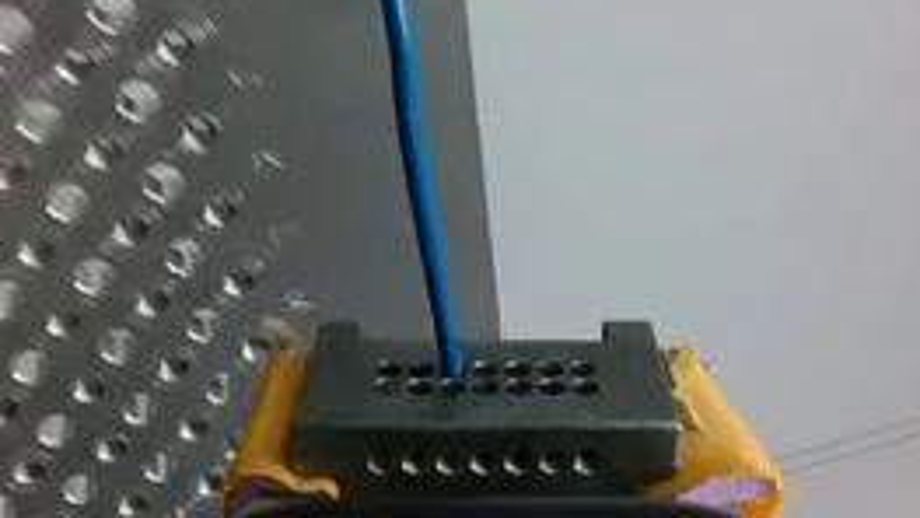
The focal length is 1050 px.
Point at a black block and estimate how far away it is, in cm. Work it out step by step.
Pixel: (491, 400)
Opposite edges: (299, 409), (676, 409)
Span in the image = 676 − 299 = 377 px
True span ≈ 3.9 cm
Distance = focal length × true span / span in the image = 1050 × 3.9 / 377 = 10.9 cm
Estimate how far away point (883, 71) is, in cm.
111.0
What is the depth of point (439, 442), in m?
0.107
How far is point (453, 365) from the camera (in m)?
0.115
